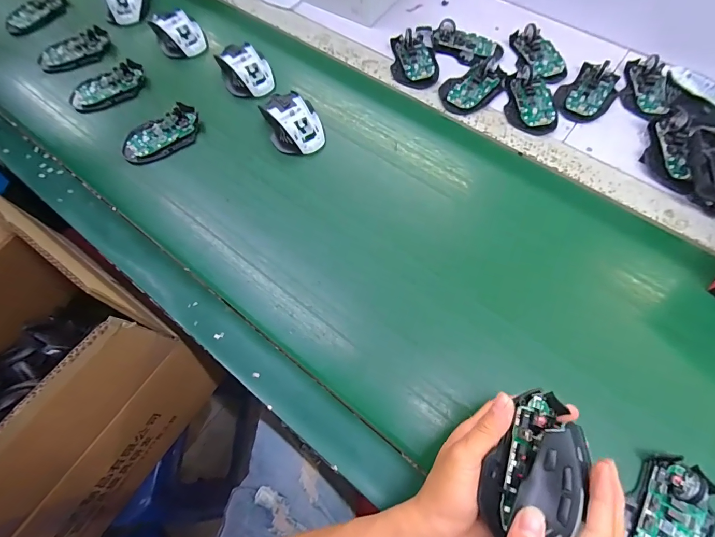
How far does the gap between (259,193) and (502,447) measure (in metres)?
0.395

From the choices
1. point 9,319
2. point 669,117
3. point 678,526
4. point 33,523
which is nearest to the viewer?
point 678,526

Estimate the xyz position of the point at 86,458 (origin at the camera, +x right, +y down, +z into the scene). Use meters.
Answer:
(-0.339, 0.238, 0.455)

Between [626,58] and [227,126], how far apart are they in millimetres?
633

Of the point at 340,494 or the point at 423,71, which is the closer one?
the point at 340,494

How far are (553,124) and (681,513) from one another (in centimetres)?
46.6

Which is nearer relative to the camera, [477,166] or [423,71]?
[477,166]

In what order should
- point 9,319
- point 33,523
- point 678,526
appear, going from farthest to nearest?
point 9,319 > point 33,523 > point 678,526

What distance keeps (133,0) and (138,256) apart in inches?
20.34

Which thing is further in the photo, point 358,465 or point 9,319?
point 9,319

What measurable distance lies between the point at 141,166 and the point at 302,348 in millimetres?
357

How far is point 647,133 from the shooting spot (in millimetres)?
505

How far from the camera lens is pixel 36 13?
0.654 metres

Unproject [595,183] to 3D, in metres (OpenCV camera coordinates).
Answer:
(0.314, -0.112, 0.480)

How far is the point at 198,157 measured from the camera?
508 millimetres

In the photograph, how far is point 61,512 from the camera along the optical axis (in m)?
0.465

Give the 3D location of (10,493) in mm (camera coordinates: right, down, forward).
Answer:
(-350, 226, 366)

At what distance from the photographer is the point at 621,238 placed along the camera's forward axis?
44.6 cm

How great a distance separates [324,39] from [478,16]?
10.76 inches

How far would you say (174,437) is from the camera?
2.103 feet

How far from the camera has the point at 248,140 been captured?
0.518 metres

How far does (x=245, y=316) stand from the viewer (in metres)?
0.424

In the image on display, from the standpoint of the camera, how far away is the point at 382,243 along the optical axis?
0.442 metres
